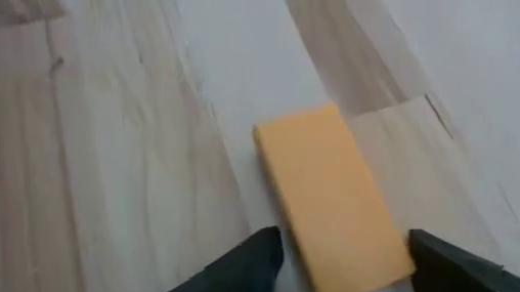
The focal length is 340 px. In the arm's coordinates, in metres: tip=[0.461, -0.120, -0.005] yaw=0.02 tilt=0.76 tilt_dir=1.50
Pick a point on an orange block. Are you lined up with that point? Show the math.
Orange block: pixel (331, 205)
Going straight down, the gripper lands at: (343, 244)
Gap right in the picture ≈ -0.006 m
Gap up in the picture ≈ 0.006 m
Picture right, in the arm's axes = (cos(yaw), sin(yaw)) = (cos(0.02), sin(0.02)) = (1.000, 0.020)
Picture up, in the arm's axes = (-sin(yaw), cos(yaw)) = (-0.020, 1.000)
Move = gap right · picture right + gap up · picture up = -0.006 · (1.000, 0.020) + 0.006 · (-0.020, 1.000) = (-0.006, 0.006) m
Target = tip + move = (0.461, -0.120) + (-0.006, 0.006) = (0.455, -0.114) m
Distance to move = √((-0.006)² + 0.006²) = 0.008 m
Lined up (within 0.02 m)? 0.008 < 0.02, so yes
